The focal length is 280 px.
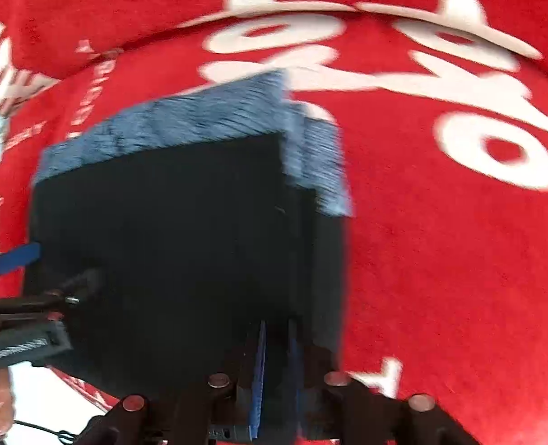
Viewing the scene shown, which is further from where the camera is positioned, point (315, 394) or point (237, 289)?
point (237, 289)

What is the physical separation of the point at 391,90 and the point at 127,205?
0.616 feet

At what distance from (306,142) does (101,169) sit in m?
0.113

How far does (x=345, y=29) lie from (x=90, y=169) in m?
0.227

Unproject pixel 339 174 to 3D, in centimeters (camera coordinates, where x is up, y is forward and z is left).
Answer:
(2.3, 12.8, -3.0)

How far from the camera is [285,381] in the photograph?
3.87 inches

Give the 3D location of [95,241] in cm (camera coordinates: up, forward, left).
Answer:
(-0.8, 14.1, 10.5)

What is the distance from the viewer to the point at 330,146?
0.127 m

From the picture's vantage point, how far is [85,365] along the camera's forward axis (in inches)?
5.21

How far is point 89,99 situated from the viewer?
28.2 cm

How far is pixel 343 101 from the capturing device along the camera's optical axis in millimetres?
182

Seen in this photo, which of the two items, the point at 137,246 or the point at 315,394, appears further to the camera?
the point at 137,246

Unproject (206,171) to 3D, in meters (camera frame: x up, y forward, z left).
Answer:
(0.022, 0.116, 0.029)

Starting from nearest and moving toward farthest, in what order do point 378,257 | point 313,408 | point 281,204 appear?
1. point 313,408
2. point 281,204
3. point 378,257

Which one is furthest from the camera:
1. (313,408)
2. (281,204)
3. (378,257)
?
(378,257)

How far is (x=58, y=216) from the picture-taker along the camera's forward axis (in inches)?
6.01

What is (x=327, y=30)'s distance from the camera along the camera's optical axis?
0.201 metres

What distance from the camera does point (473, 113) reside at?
0.522ft

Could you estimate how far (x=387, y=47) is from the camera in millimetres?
185

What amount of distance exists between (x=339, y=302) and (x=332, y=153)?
0.068 m

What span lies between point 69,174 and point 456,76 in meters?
0.293

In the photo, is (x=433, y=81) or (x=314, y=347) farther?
(x=433, y=81)

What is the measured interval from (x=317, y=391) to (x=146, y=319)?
0.312 ft
